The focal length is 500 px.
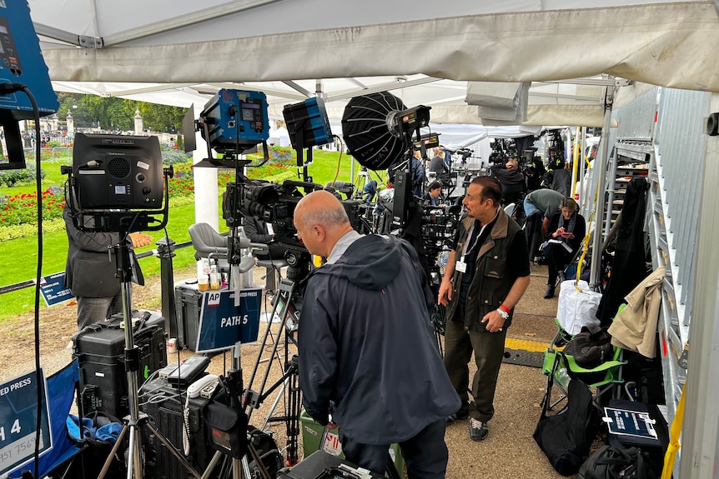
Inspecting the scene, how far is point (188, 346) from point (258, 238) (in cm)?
163

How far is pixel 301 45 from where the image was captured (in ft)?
5.82

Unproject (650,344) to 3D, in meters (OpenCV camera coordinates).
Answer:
(1.75, 0.63, 3.03)

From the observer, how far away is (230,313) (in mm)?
2373

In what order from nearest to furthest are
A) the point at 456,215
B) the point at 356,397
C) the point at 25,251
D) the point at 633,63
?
1. the point at 633,63
2. the point at 356,397
3. the point at 456,215
4. the point at 25,251

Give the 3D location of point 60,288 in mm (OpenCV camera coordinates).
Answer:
(-2437, 401, 4090)

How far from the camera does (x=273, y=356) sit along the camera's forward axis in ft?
9.09

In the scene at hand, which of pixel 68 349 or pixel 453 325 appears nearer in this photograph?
pixel 453 325

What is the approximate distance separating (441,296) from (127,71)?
254 centimetres

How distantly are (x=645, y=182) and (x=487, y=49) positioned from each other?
3.32 m

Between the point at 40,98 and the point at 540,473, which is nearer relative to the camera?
the point at 40,98

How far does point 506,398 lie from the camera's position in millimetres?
4031

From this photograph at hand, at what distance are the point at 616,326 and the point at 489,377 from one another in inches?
34.6

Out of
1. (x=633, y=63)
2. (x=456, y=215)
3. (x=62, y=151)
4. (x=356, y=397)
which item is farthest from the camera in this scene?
(x=62, y=151)

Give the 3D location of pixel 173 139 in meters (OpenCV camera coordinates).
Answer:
(-2.94, -1.58, 7.92)

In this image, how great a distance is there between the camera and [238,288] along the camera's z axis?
2338mm

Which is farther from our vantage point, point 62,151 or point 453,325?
point 62,151

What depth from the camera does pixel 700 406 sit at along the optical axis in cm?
143

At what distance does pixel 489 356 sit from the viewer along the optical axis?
3.34 meters

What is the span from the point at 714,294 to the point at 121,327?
340cm

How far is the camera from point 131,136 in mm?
2391

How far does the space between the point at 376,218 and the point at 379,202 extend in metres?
0.41

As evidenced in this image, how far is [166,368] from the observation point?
291 cm
